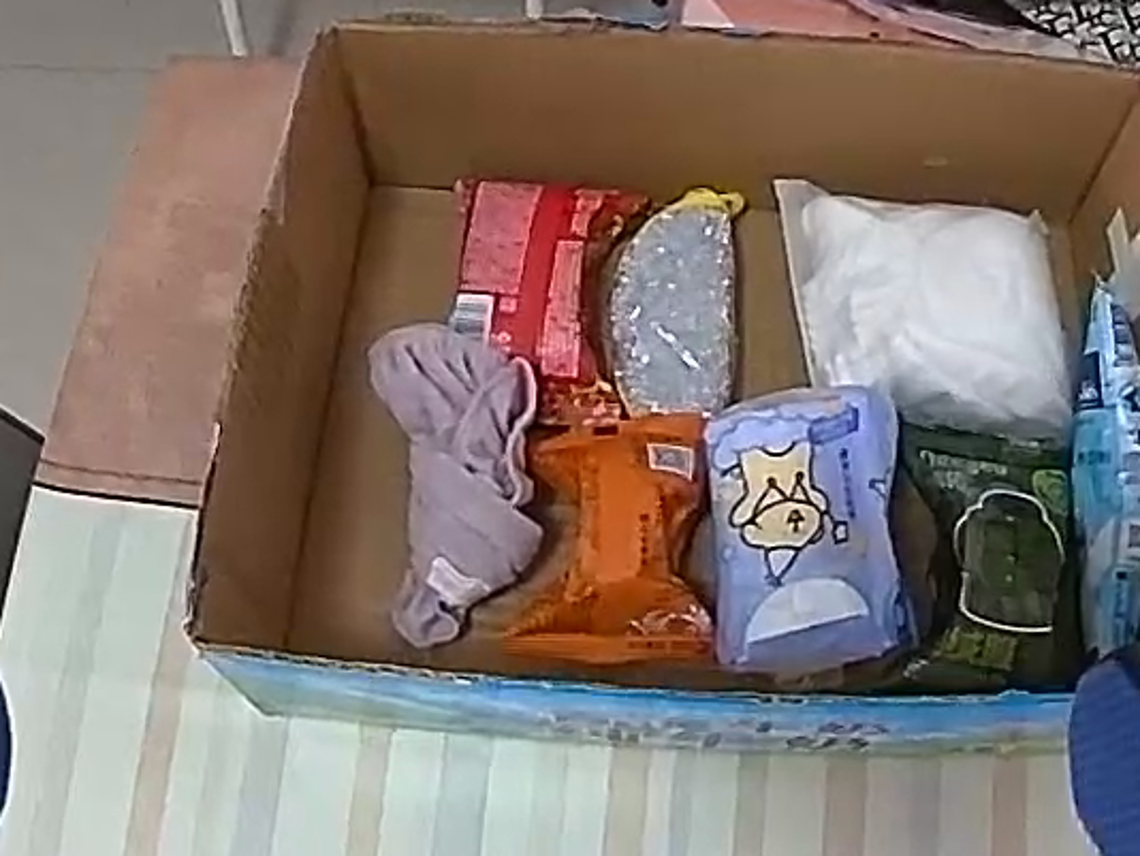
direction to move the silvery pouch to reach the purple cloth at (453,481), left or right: left
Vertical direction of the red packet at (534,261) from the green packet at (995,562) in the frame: up
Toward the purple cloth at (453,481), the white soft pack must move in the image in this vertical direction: down.
